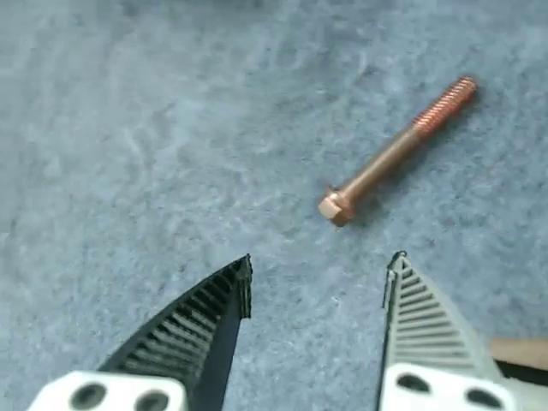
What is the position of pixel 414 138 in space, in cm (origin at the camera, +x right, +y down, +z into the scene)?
(5.3, -2.6, 14.7)

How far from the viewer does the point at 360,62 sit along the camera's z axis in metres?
0.16

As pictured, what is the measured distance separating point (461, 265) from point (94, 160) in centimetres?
17.5

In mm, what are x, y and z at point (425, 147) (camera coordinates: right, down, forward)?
(60, -23, 154)

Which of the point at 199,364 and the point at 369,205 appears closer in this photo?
the point at 199,364

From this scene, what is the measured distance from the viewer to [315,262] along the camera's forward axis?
17.1cm

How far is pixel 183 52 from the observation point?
0.17 metres

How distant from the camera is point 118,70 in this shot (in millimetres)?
184

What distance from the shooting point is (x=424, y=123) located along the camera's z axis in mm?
147

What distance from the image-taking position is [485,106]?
0.15m

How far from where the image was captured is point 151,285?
7.64 inches

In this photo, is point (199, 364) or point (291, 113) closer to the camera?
point (199, 364)

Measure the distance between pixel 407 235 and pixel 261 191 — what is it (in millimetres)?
65

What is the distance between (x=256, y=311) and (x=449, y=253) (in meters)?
0.09

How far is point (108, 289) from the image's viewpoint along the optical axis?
201 millimetres

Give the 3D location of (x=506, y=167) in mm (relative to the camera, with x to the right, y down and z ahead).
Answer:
(88, -14, 148)

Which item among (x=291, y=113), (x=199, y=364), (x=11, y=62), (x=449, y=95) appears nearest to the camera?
(x=199, y=364)

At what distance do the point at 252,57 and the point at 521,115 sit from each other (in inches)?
4.27

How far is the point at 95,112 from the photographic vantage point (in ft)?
0.62

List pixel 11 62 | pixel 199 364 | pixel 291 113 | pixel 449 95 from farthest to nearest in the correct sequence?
pixel 11 62 > pixel 291 113 > pixel 449 95 > pixel 199 364

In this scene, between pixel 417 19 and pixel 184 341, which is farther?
pixel 417 19

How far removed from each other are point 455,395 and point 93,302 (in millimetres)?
185
